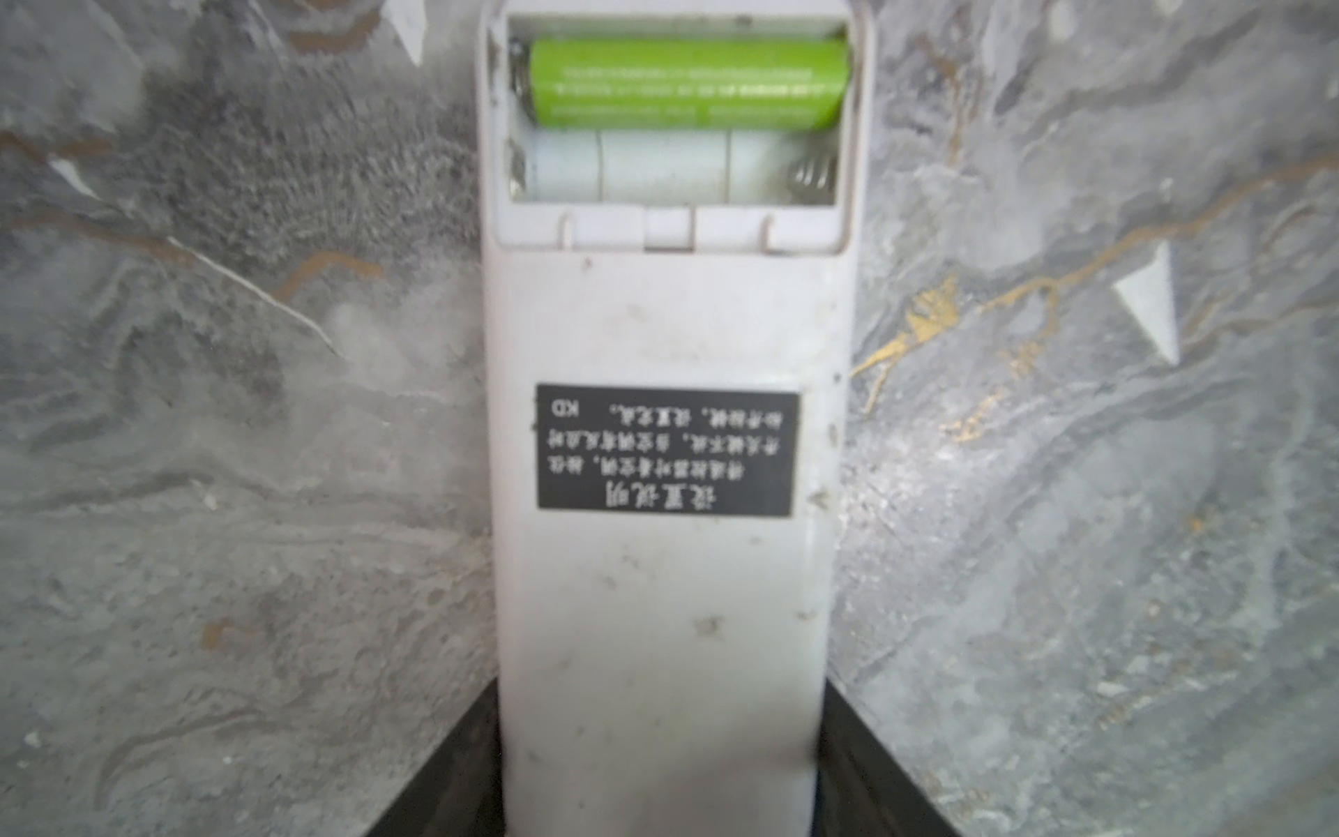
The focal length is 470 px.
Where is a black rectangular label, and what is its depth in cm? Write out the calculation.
Pixel: (671, 451)
Endpoints: (538, 446), (794, 455)
Apparent size = √((794 − 538)² + (455 − 446)²) = 256 px
Physical size ≈ 3.6 cm
Distance = focal length × physical size / apparent size = 470 × 3.6 / 256 = 6.6 cm
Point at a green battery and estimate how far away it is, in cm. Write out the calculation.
Pixel: (774, 85)
Endpoints: (517, 84), (846, 84)
Apparent size = 846 − 517 = 329 px
Physical size ≈ 4.5 cm
Distance = focal length × physical size / apparent size = 470 × 4.5 / 329 = 6.4 cm
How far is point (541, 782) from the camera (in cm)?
7.6
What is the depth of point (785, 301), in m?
0.063
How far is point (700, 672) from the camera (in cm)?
7.2
